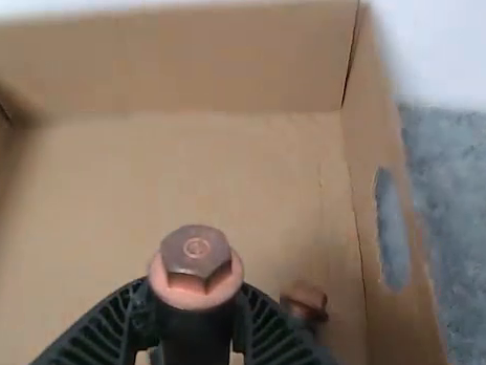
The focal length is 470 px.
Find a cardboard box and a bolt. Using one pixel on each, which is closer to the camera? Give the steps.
Cardboard box: pixel (58, 143), depth ≈ 26.3 cm
Bolt: pixel (195, 253), depth ≈ 10.8 cm
Depths: 10.8 < 26.3
Closer to the camera: bolt
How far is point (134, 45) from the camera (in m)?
0.220
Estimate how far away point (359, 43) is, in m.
0.212
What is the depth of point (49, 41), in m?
0.218
